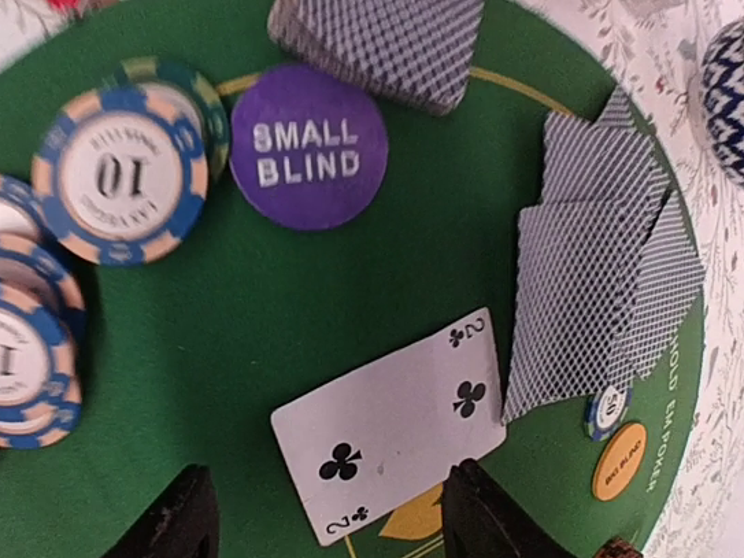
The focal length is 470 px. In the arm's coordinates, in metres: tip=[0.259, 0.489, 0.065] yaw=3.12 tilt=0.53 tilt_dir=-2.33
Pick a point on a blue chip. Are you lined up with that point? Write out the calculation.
Blue chip: at (119, 166)
Where the gripper would land: (279, 419)
Gap right in the picture ≈ -0.040 m
Gap up in the picture ≈ 0.071 m
Picture right, in the arm's axes = (cos(yaw), sin(yaw)) = (cos(3.12), sin(3.12)) = (-1.000, 0.022)
Picture up, in the arm's axes = (-sin(yaw), cos(yaw)) = (-0.022, -1.000)
Move = gap right × picture right + gap up × picture up = -0.040 × (-1.000, 0.022) + 0.071 × (-0.022, -1.000) = (0.038, -0.072) m
Goal = tip + move = (0.259, 0.489) + (0.038, -0.072) = (0.297, 0.417) m
Length of the move = √(0.038² + (-0.072)²) = 0.081 m
Lined up (within 0.02 m)? 0.081 ≥ 0.02, so no
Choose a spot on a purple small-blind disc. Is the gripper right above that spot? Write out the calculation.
Purple small-blind disc: at (311, 143)
Where the gripper would land: (279, 419)
Gap right in the picture ≈ 0.010 m
Gap up in the picture ≈ 0.078 m
Picture right, in the arm's axes = (cos(yaw), sin(yaw)) = (cos(3.12), sin(3.12)) = (-1.000, 0.022)
Picture up, in the arm's axes = (-sin(yaw), cos(yaw)) = (-0.022, -1.000)
Move = gap right × picture right + gap up × picture up = 0.010 × (-1.000, 0.022) + 0.078 × (-0.022, -1.000) = (-0.012, -0.078) m
Goal = tip + move = (0.259, 0.489) + (-0.012, -0.078) = (0.247, 0.411) m
Length of the move = √((-0.012)² + (-0.078)²) = 0.079 m
Lined up (within 0.02 m)? 0.079 ≥ 0.02, so no
